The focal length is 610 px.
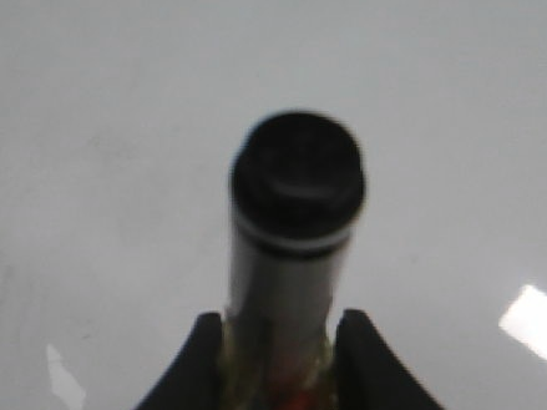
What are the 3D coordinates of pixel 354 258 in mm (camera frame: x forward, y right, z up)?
(208, 28, -18)

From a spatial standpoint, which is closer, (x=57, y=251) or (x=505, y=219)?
(x=505, y=219)

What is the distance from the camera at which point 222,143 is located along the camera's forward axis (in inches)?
9.61

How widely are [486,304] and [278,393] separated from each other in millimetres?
120

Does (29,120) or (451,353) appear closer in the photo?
(451,353)

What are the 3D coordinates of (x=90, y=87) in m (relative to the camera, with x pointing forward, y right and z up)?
(0.276, -0.082, 0.053)

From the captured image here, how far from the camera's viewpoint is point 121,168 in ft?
0.816

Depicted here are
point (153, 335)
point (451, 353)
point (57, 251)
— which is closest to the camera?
point (451, 353)

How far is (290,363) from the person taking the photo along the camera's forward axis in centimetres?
9.0

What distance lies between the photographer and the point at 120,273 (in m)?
0.225

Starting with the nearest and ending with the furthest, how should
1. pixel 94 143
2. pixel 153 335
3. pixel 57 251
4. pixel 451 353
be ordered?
pixel 451 353
pixel 153 335
pixel 57 251
pixel 94 143

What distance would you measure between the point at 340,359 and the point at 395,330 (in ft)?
0.310

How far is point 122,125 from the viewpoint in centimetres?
26.0

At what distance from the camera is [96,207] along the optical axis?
0.794 feet

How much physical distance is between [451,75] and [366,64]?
0.034 m

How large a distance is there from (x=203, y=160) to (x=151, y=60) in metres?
0.064

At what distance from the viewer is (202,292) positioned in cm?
21.5

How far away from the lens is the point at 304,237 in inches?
2.59

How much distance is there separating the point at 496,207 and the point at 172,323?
117 millimetres

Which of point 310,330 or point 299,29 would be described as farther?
point 299,29

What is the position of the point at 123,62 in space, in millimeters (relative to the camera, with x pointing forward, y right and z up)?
(278, -68, 65)

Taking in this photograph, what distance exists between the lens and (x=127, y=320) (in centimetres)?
21.5

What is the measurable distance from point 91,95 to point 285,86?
3.50 inches
